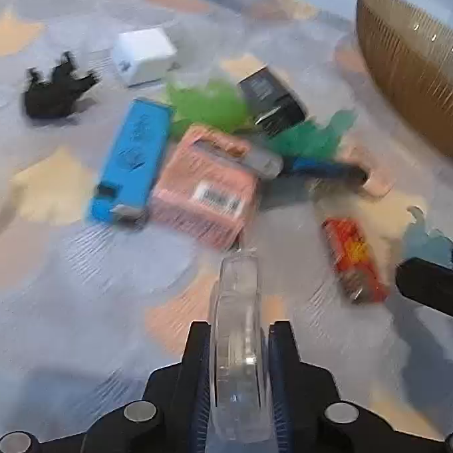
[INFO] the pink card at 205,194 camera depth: 17.1 centimetres
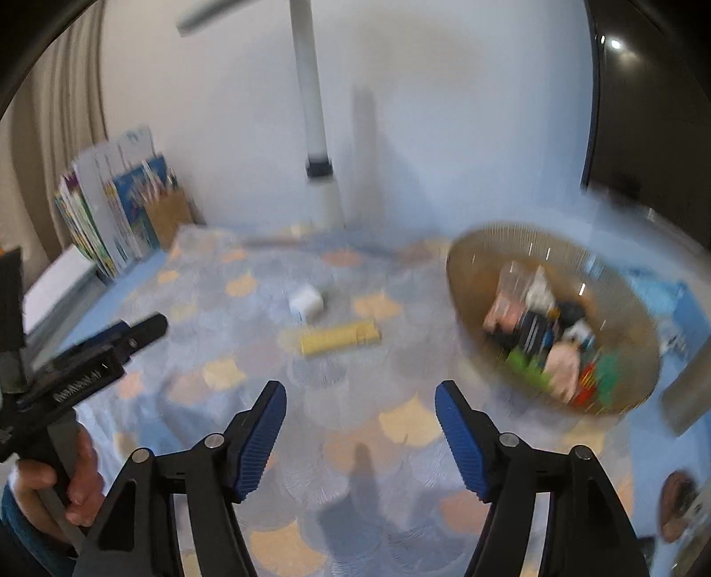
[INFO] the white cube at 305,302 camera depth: 29.1 centimetres
